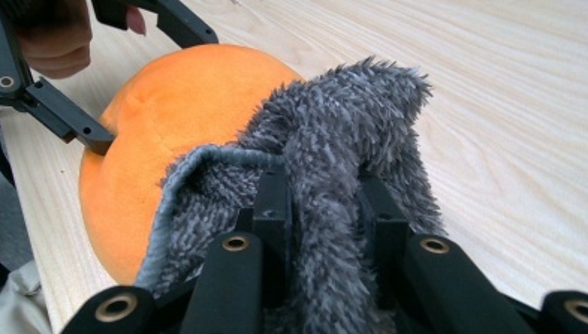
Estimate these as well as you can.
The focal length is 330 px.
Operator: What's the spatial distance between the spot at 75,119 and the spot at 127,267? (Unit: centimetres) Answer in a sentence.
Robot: Going straight from the spot at 75,119 to the spot at 127,267 covers 7 centimeters.
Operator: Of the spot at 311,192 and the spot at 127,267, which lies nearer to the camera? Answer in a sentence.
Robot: Of the spot at 311,192 and the spot at 127,267, the shallower in depth is the spot at 311,192.
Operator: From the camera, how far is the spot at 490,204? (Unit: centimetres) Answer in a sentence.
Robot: The spot at 490,204 is at a depth of 18 centimeters.
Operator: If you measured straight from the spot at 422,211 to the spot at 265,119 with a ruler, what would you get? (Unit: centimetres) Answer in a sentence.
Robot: The vector from the spot at 422,211 to the spot at 265,119 has a length of 6 centimeters.
